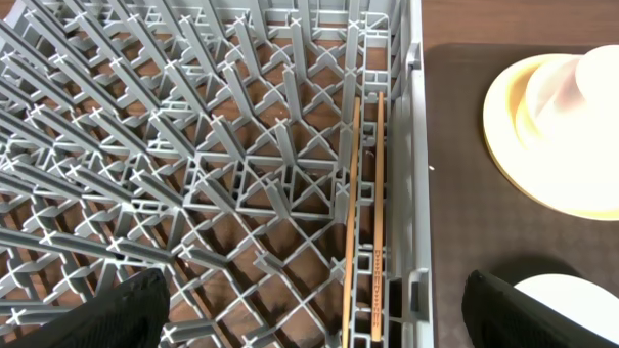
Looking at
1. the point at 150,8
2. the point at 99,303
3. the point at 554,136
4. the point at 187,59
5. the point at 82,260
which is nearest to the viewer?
the point at 99,303

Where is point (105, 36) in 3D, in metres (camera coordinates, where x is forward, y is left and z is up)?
(0.348, 0.215, 0.146)

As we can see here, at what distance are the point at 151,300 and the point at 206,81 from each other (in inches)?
13.13

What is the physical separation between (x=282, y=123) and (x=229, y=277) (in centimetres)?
14.8

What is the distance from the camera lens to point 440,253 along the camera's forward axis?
1.002 ft

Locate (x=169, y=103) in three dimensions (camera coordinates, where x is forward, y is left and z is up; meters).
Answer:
(0.368, 0.156, 0.078)

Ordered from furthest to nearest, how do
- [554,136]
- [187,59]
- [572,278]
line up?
[187,59] > [554,136] > [572,278]

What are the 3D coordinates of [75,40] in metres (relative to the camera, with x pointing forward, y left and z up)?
(0.410, 0.292, 0.166)

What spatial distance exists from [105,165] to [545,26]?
53.2 centimetres

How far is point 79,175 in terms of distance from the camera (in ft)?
0.860

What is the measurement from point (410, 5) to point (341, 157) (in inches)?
5.79

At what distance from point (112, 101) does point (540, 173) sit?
0.450 metres

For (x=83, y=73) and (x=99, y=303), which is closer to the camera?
(x=99, y=303)

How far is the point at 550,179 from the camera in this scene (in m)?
0.315

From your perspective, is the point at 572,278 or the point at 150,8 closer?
the point at 572,278

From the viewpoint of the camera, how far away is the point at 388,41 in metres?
0.388

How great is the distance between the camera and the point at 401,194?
272mm

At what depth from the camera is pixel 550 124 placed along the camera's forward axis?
29.2cm

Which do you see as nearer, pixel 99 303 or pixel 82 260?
pixel 99 303

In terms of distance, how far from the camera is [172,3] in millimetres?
418

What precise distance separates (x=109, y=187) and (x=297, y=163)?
171 millimetres

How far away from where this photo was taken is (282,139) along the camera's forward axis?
281mm

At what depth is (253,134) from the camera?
358 millimetres
